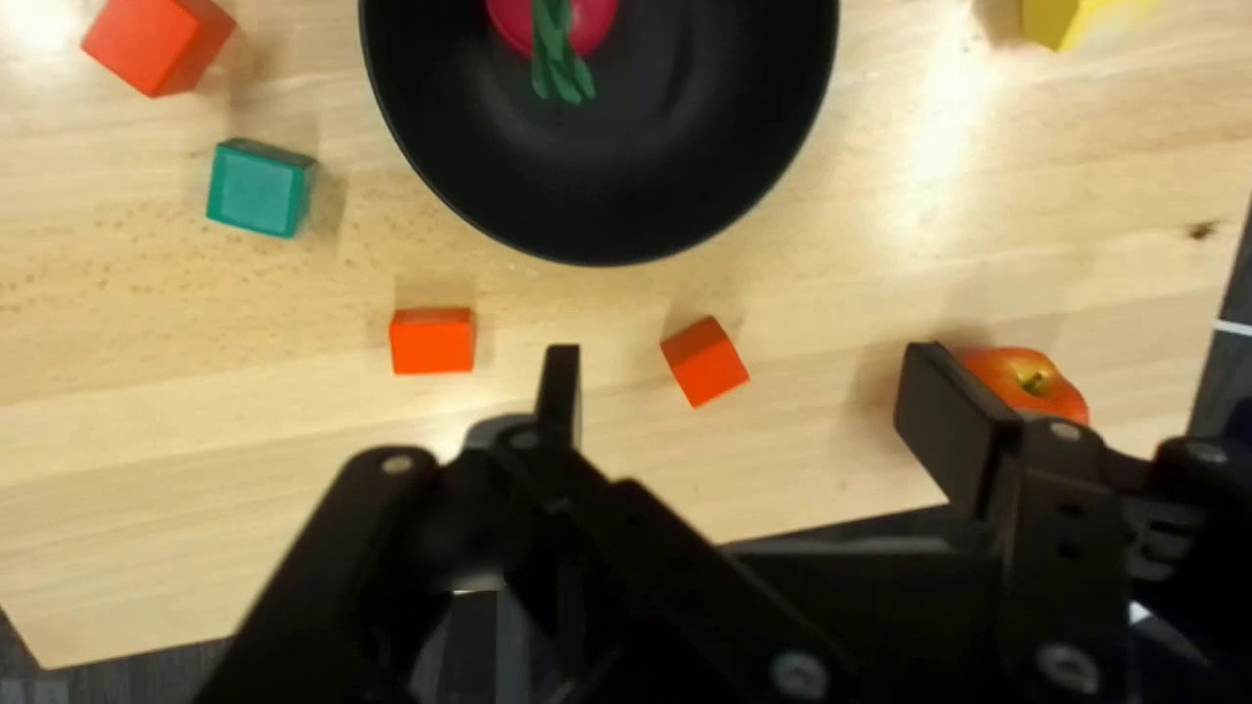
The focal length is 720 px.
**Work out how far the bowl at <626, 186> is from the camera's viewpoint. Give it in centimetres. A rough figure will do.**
Maybe 33 cm.

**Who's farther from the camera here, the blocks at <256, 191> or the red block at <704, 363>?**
The red block, I'd say.

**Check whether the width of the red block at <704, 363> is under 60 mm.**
Yes

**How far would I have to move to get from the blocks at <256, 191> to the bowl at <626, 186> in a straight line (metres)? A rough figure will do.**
Estimated: 0.16 m.

